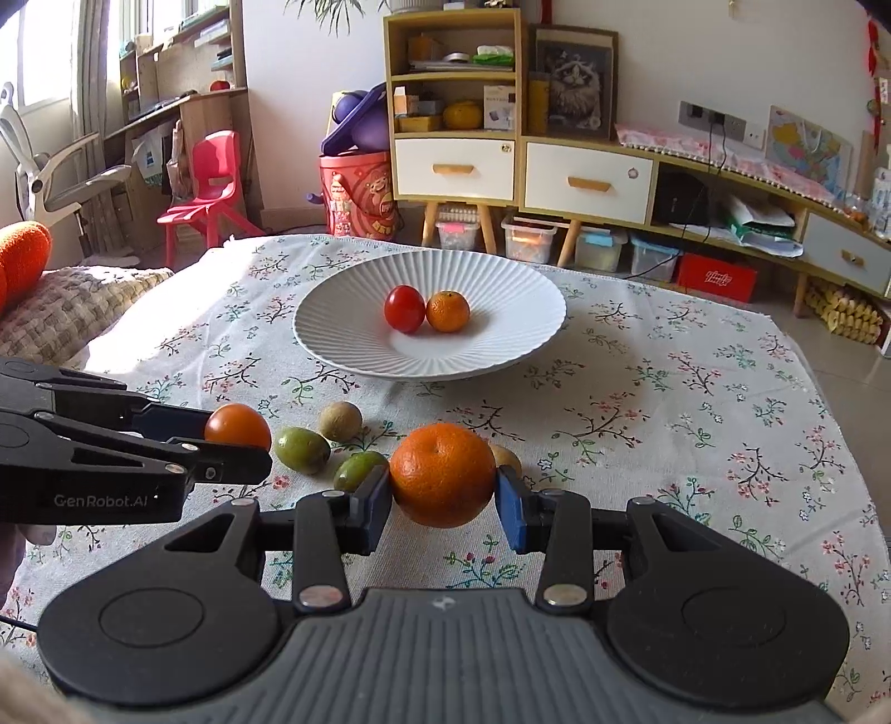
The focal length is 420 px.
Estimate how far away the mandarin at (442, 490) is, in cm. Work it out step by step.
Physical span: about 3.5 cm
Endpoints: (442, 422), (442, 528)
Span in the image = 528 - 422 = 106 px
Depth = focal length * physical span / span in the image = 420 * 3.5 / 106 = 13.9 cm
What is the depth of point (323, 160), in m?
1.173
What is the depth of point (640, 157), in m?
0.913
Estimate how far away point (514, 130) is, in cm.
98.4
